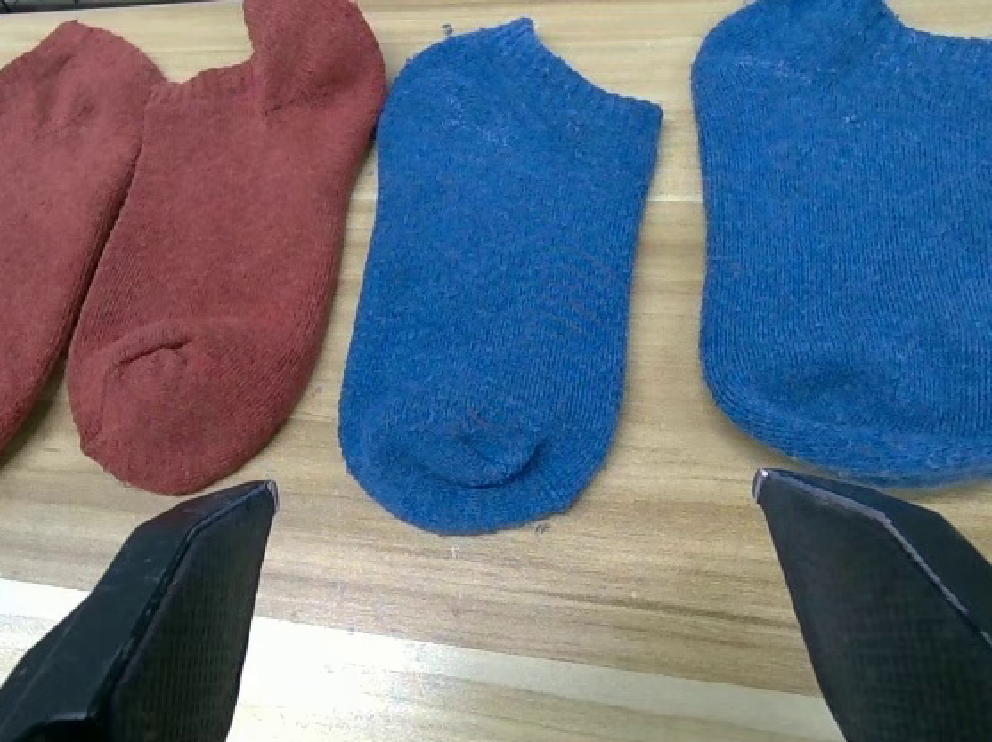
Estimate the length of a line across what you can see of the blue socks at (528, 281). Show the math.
True size ≈ 8.5 cm
Edges: (367, 259), (629, 296)
Apparent size = √((629 - 367)² + (296 - 259)²) = 265 px
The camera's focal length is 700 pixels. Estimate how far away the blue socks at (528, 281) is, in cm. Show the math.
Distance = focal length · true size / apparent size = 700 · 8.5 / 265 = 22.5 cm
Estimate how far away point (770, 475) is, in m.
0.102
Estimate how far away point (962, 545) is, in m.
0.071
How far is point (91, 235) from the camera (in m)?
0.259
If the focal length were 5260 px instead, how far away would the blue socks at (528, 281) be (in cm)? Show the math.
Distance = focal length · true size / apparent size = 5260 · 8.5 / 265 = 168.7 cm
